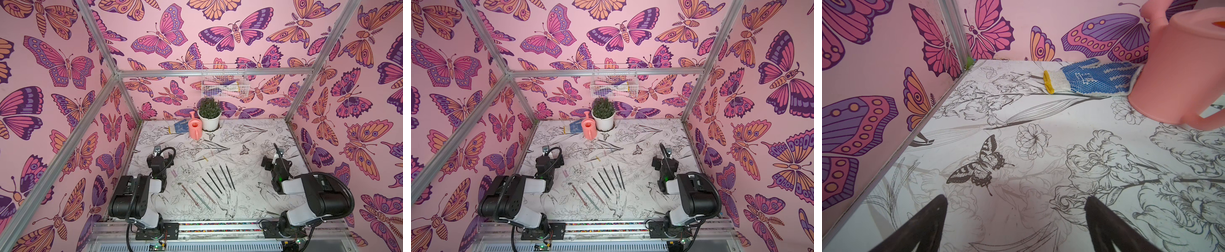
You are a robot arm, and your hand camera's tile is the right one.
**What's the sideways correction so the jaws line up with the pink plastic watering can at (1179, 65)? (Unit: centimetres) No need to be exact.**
right 21 centimetres

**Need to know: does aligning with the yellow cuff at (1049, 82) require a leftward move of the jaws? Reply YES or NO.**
NO

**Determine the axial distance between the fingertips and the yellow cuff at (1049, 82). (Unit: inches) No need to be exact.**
10 inches

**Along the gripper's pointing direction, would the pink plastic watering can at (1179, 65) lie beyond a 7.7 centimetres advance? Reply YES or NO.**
YES

